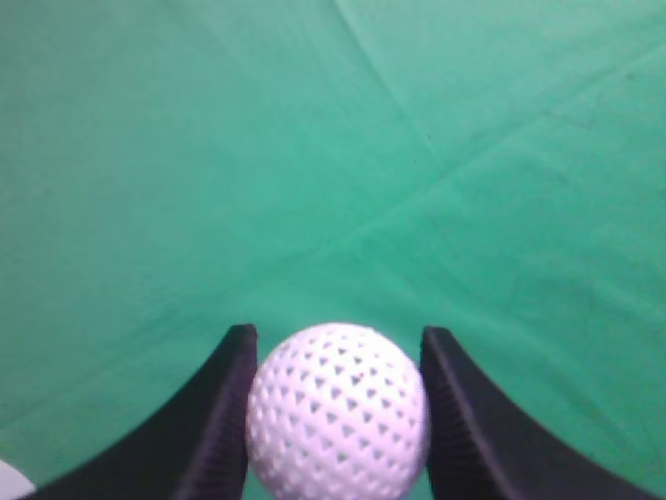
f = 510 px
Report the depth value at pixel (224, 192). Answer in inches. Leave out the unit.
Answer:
12.0
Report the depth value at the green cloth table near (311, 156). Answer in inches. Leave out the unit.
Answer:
12.1
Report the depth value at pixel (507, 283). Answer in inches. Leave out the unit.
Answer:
12.0
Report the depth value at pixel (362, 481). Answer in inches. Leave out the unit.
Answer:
3.7
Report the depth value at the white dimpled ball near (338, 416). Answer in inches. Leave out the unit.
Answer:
3.7
